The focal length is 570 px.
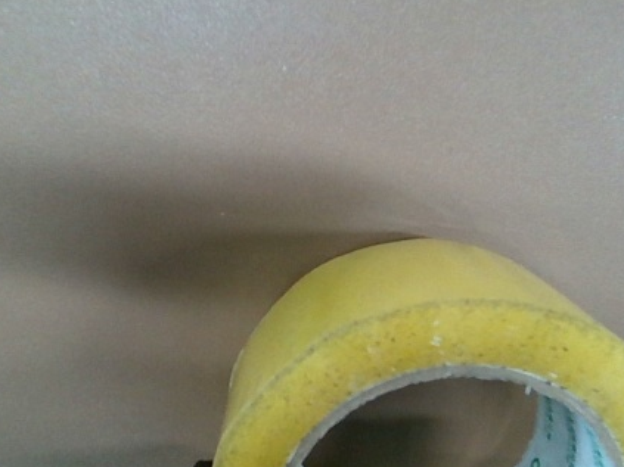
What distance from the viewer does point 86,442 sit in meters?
0.153

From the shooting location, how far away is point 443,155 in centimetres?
15.5

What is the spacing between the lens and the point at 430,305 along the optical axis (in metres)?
0.112

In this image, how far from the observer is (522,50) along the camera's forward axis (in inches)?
6.03

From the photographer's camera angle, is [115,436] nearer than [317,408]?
No

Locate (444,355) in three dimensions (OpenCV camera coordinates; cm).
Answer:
(2.7, 2.5, 11.5)

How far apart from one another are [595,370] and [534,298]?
19 mm

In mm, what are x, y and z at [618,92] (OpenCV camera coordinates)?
(84, -38, 162)

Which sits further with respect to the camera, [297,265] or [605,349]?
[297,265]

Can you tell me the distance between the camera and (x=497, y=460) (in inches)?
6.91

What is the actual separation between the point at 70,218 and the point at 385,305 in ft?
0.261

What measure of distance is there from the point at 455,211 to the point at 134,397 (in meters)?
0.102

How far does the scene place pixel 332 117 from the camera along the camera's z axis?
0.147 metres

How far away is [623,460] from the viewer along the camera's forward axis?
4.87 inches

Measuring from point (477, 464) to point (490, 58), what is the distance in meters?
0.121

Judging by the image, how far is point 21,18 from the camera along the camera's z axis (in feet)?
0.414

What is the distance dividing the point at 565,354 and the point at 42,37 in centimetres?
13.1

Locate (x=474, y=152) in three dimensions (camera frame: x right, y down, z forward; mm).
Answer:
(43, -21, 157)

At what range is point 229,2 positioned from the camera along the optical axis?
135mm

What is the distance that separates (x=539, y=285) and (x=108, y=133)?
0.367ft

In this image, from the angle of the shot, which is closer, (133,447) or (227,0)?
(227,0)
